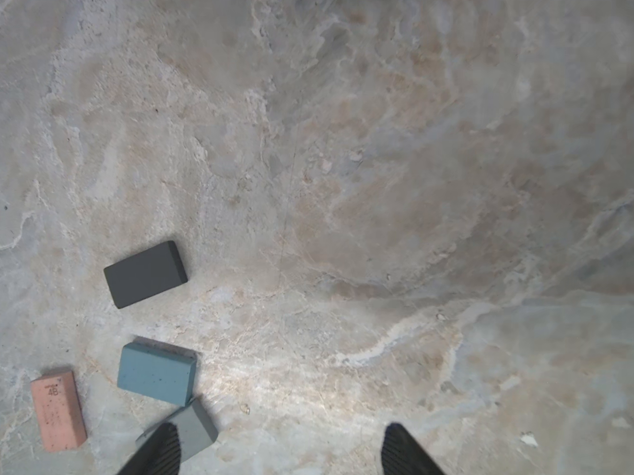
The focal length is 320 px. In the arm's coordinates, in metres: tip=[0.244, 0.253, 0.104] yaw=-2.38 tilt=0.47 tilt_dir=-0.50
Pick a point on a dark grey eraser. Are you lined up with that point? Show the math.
Dark grey eraser: pixel (148, 272)
Spot straight below the gripper: (310, 350)
Gap right in the image ≈ -0.091 m
Gap up in the image ≈ 0.040 m
Image right, in the arm's axes = (cos(yaw), sin(yaw)) = (cos(-2.38), sin(-2.38)) = (-0.724, -0.690)
Image up, in the arm's axes = (-sin(yaw), cos(yaw)) = (0.690, -0.724)
Move = gap right × image right + gap up × image up = -0.091 × (-0.724, -0.690) + 0.040 × (0.690, -0.724) = (0.093, 0.034) m
Goal = tip + move = (0.244, 0.253) + (0.093, 0.034) = (0.337, 0.287) m
Distance to move = √(0.093² + 0.034²) = 0.099 m
Lined up (within 0.02 m)? 0.099 ≥ 0.02, so no
